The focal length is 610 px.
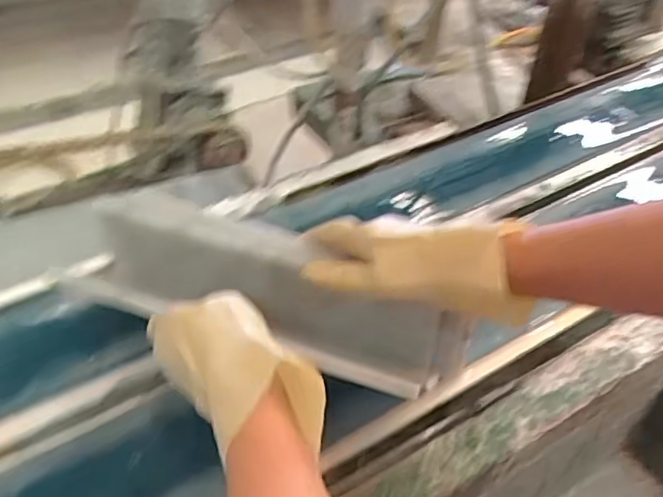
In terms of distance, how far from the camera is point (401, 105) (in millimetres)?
1232

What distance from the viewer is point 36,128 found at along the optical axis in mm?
2178

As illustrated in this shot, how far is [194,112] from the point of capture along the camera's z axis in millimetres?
1629

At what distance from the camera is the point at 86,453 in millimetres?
473

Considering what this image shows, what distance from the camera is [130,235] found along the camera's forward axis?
52.6 centimetres

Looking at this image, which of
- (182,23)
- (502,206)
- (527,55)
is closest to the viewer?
(502,206)

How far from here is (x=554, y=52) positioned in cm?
89.4

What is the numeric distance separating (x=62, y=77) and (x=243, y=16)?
2.451 feet

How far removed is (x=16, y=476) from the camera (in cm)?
46.3

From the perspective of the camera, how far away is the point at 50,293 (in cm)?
57.6

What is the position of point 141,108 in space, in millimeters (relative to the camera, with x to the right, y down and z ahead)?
(-655, -483, 2129)

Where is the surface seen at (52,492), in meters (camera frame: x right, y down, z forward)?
(-0.204, 0.178, 0.454)

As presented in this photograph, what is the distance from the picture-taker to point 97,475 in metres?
0.461

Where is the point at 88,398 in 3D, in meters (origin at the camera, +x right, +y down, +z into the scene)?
(-0.198, 0.123, 0.506)

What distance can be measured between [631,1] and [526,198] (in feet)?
1.705

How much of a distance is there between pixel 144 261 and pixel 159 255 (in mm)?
21

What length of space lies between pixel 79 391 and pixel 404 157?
0.445 m

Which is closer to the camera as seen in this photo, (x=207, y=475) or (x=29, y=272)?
(x=207, y=475)

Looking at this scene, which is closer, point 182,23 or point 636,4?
point 636,4

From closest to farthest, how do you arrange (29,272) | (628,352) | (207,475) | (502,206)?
(207,475) < (628,352) < (502,206) < (29,272)

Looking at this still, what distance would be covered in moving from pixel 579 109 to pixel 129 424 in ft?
2.287

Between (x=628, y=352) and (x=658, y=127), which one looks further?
(x=658, y=127)

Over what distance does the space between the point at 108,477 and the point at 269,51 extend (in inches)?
94.93
